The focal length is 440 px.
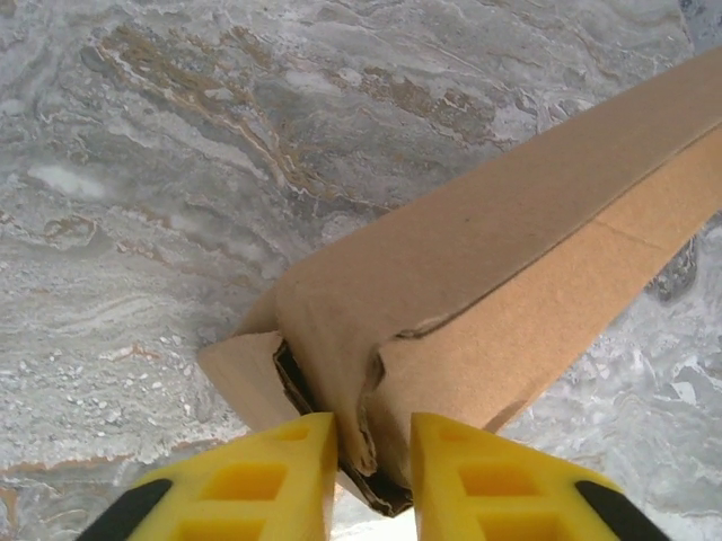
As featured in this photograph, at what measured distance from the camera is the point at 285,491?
2.40 inches

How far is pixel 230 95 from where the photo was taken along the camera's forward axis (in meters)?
0.268

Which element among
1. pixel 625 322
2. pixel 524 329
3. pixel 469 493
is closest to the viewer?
pixel 469 493

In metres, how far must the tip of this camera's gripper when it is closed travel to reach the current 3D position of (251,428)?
0.155

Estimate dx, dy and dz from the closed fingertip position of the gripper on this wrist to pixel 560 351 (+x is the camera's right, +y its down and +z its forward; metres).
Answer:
(0.050, -0.014, 0.023)

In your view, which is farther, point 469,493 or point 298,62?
point 298,62

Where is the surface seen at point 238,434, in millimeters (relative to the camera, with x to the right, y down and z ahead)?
(-68, 87, 234)

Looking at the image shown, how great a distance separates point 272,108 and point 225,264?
105 millimetres

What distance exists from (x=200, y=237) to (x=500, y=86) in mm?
279

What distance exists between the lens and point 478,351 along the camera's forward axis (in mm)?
93

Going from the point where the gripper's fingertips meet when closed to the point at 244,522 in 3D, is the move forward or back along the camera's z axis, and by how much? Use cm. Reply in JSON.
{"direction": "back", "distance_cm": 3.5}

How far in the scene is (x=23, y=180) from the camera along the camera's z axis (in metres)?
0.213

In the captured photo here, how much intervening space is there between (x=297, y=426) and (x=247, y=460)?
0.013m

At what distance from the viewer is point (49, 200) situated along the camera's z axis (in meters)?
0.216

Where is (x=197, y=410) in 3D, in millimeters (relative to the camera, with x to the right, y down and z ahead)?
(-87, 72, 227)

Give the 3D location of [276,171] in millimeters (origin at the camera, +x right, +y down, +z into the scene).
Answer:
(-55, -61, 272)

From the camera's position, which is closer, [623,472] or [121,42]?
[121,42]

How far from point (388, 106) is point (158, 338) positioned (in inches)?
8.53

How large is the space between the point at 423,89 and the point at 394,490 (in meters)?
0.308

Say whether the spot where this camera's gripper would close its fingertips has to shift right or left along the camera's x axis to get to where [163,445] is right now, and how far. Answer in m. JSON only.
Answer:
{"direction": "left", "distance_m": 0.102}

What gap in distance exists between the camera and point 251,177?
26.3 centimetres

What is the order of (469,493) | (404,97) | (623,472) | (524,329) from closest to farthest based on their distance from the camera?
(469,493), (524,329), (404,97), (623,472)

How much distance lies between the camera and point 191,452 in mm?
222

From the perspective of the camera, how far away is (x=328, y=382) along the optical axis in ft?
0.286

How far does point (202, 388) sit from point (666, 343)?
0.401 m

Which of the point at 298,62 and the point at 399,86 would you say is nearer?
the point at 298,62

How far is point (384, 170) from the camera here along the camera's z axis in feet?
1.003
